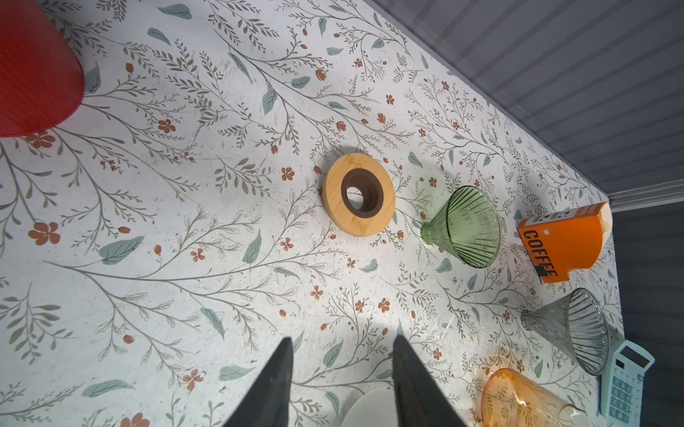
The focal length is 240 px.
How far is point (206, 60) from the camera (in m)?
0.28
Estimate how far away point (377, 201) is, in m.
0.31
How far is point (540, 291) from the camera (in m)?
0.46
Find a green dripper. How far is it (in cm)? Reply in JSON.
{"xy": [468, 226], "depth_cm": 33.3}
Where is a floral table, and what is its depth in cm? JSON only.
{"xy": [185, 222], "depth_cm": 23.7}
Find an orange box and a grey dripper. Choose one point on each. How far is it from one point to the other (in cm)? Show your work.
Orange box: pixel (560, 241), depth ≈ 41.1 cm
Grey dripper: pixel (578, 328), depth ≈ 38.5 cm
Gap in the image plane ≈ 12.8 cm
Depth gap = 41.1 - 38.5 = 2.6 cm
Distance = √(gap in the image plane² + depth gap²) = √(12.8² + 2.6²) = 13.1 cm
